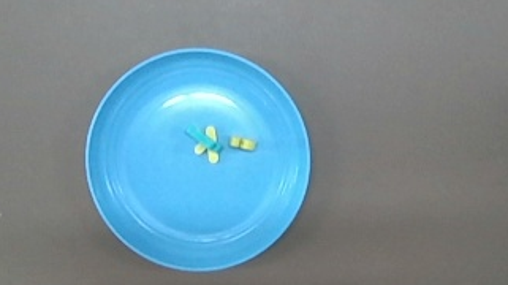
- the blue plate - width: 7.8 inches
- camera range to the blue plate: 22.1 inches
